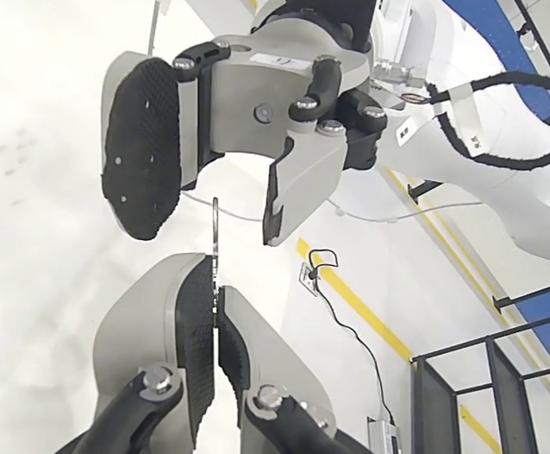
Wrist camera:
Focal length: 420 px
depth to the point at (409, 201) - 370.1 centimeters
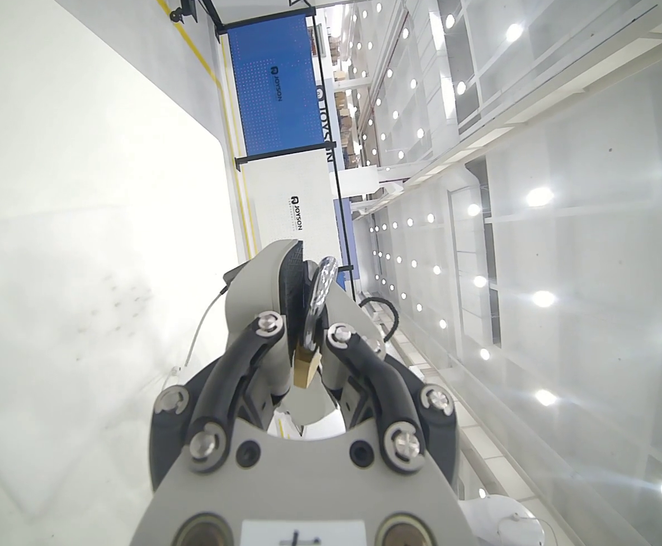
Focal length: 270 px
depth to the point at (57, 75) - 20.1 centimeters
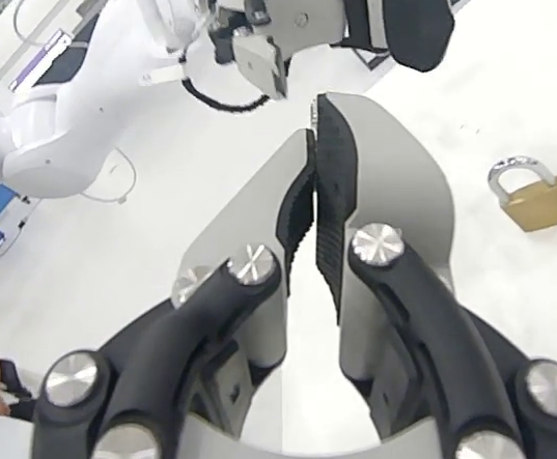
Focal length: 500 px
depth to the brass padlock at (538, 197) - 30.8 centimeters
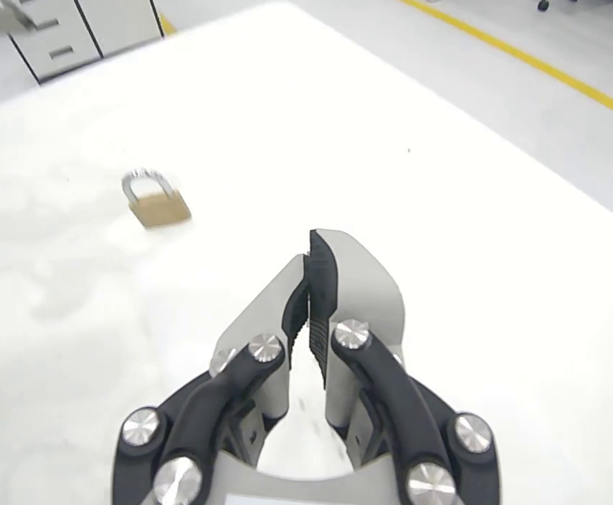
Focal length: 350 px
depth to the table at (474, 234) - 29.1 centimeters
